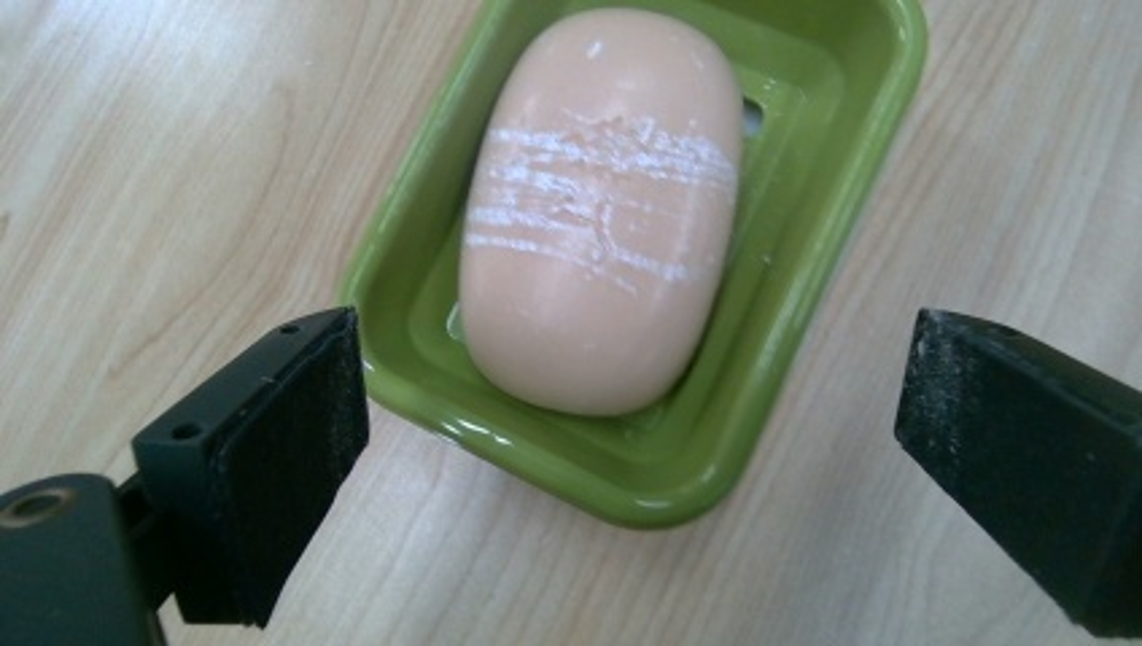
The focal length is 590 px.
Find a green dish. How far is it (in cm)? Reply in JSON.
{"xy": [825, 57], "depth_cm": 14.7}
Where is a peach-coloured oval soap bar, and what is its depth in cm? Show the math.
Position in the image: (604, 181)
Edge pixels: (472, 183), (725, 236)
Size in pixels = √((725 - 472)² + (236 - 183)²) = 258 px
Real size ≈ 5.6 cm
Depth = focal length × real size / size in pixels = 590 × 5.6 / 258 = 12.8 cm
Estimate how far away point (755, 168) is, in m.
0.151
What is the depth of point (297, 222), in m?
0.168
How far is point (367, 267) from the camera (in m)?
0.128
